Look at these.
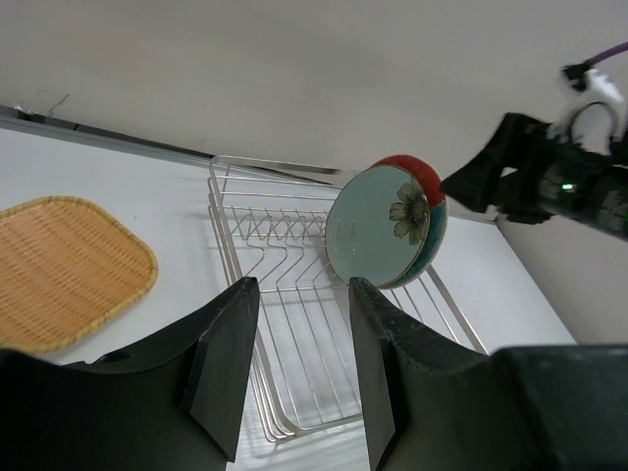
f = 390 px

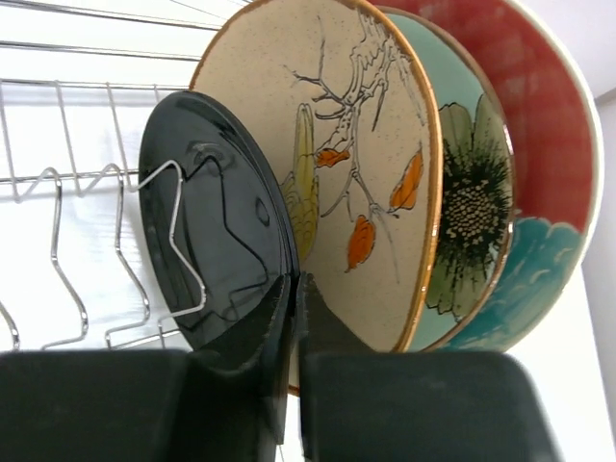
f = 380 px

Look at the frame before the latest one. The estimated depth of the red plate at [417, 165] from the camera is 0.568 m.
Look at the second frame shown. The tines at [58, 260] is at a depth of 0.239 m.
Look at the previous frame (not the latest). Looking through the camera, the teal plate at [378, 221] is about 0.603 m away.
